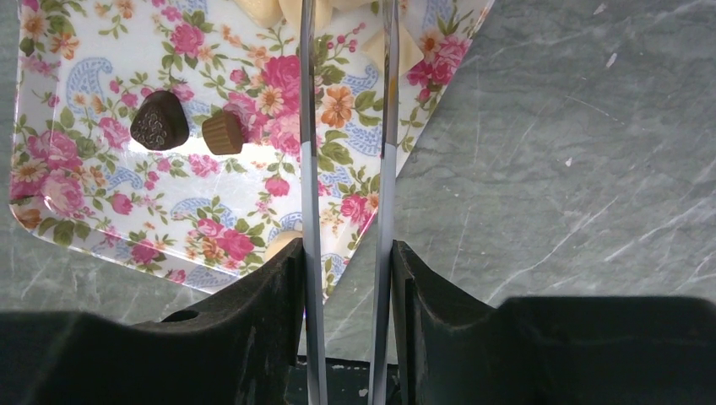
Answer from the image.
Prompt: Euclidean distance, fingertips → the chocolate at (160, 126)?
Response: 13.9 centimeters

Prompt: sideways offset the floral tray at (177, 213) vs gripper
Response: 12.3 centimeters left

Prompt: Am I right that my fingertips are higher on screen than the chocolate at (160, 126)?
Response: no

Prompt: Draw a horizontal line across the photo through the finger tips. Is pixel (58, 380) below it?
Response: yes

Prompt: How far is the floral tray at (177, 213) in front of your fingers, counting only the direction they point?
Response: 7.3 centimeters

